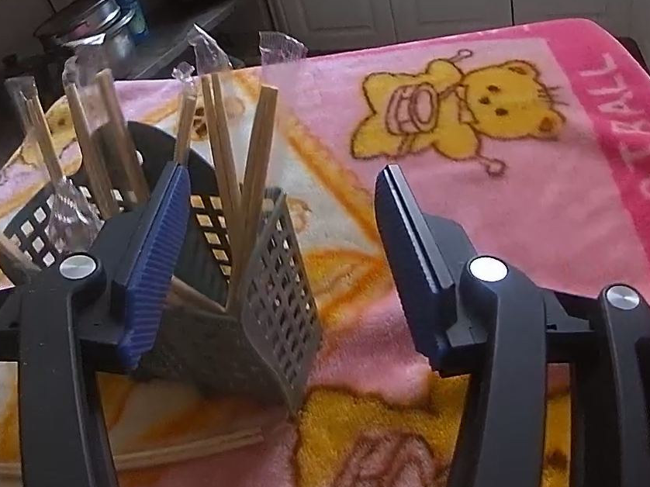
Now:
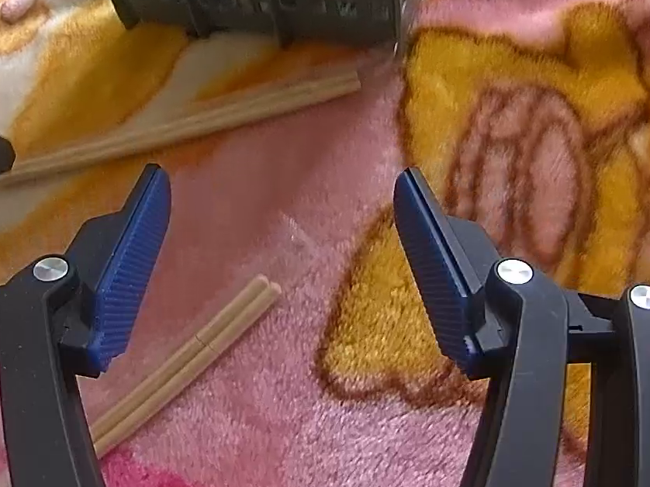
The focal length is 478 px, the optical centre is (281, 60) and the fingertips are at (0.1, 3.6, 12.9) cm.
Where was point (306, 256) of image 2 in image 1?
out of view
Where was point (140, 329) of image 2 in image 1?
out of view
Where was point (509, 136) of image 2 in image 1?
[374, 474]
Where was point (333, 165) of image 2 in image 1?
out of view
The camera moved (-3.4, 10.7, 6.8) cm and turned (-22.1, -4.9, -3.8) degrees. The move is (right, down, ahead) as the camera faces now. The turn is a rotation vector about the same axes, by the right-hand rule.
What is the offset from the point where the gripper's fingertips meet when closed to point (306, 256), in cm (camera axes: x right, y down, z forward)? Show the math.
Match in image 1: out of view, so can't triangulate
Depth by eye ≈ 15.6 cm
Right of the camera ≈ 0.9 cm
Down from the camera ≈ 6.8 cm
From the fingertips = (right, down, depth) - fingertips = (0.9, 6.8, 15.6) - (0.1, 3.6, 12.9) = (0.8, 3.2, 2.7) cm
If I closed now, would that point be between the fingertips? no
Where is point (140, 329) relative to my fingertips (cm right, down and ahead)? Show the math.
Match in image 1: out of view, so can't triangulate
Depth by eye ≈ 14.9 cm
Right of the camera ≈ -5.2 cm
Down from the camera ≈ 9.9 cm
From the fingertips = (right, down, depth) - fingertips = (-5.2, 9.9, 14.9) - (0.1, 3.6, 12.9) = (-5.3, 6.3, 2.0) cm
If I closed now, would that point be between the fingertips? no
